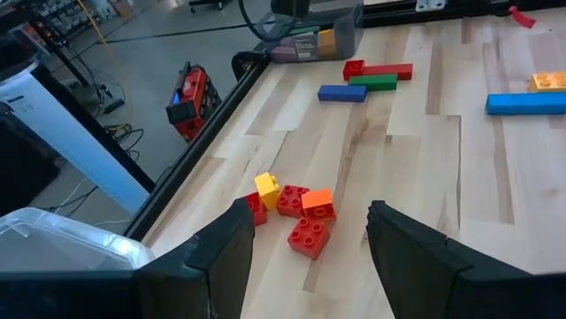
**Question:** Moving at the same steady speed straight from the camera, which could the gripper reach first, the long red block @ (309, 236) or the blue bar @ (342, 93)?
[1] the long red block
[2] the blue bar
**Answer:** [1] the long red block

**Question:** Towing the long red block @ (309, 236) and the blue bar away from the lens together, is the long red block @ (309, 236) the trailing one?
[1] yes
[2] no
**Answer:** [1] yes

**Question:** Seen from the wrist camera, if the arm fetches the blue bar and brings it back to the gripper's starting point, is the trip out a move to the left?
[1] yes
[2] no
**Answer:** [2] no

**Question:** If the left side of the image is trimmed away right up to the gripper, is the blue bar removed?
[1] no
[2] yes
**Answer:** [1] no

